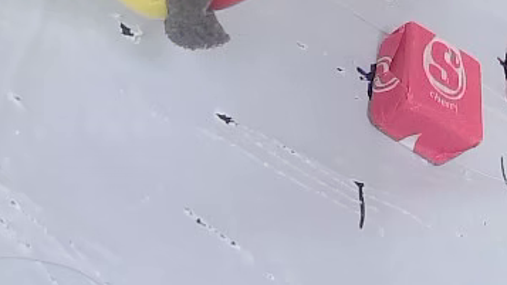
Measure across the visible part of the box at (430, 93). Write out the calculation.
Actual size ≈ 6.1 cm
Edges: (401, 141), (457, 49)
Size in pixels = √((457 − 401)² + (141 − 49)²) = 108 px
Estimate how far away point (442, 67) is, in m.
0.184
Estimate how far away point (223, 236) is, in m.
0.145
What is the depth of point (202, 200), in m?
0.145
